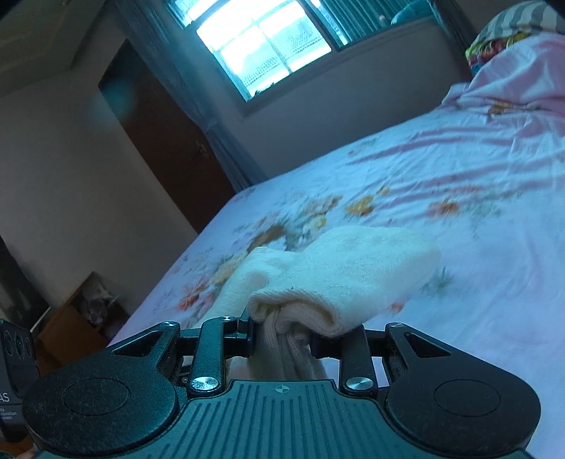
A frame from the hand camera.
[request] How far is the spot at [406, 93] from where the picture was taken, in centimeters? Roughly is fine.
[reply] 134 cm
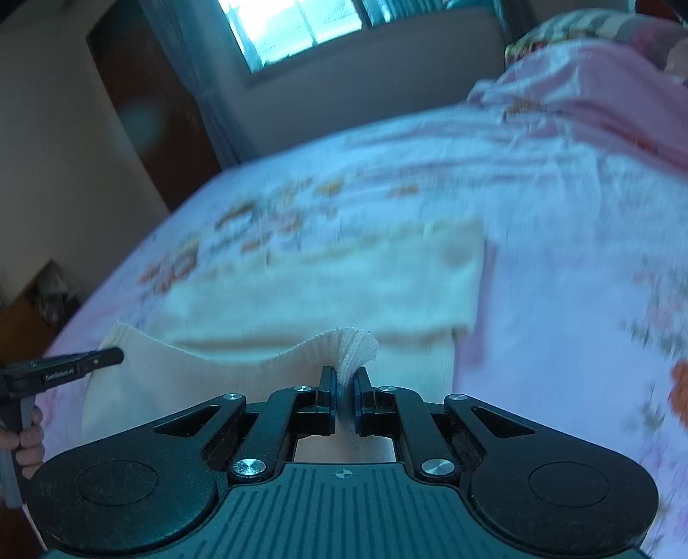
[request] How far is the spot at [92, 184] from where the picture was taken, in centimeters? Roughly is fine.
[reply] 190 cm
